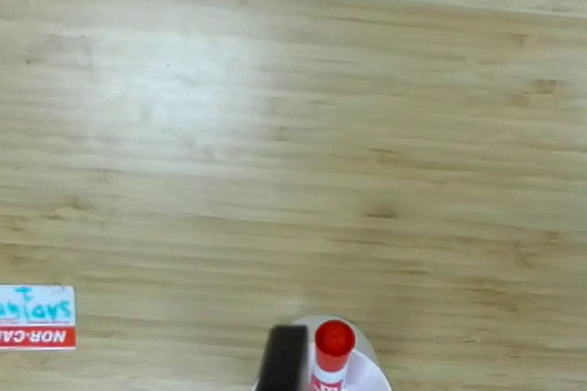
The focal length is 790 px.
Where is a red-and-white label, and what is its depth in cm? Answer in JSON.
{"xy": [29, 310], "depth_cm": 45.9}
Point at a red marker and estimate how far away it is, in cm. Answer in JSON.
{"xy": [334, 339], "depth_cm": 35.0}
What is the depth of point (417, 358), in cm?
48.3
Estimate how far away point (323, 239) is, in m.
0.466
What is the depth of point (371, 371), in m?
0.439
